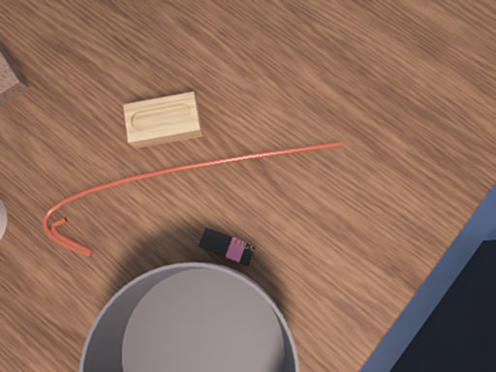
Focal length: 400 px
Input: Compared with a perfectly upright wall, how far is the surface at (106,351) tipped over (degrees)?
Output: 4
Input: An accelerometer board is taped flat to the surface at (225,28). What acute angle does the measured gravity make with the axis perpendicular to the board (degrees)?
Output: 0
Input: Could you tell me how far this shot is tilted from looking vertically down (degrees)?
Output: 10
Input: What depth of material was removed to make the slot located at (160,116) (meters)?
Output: 0.005
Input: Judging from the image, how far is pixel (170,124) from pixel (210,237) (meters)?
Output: 0.121
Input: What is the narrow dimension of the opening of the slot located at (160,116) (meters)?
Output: 0.020
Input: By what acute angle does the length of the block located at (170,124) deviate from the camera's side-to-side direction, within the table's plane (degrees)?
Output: 10
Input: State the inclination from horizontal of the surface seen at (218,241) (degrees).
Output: 0
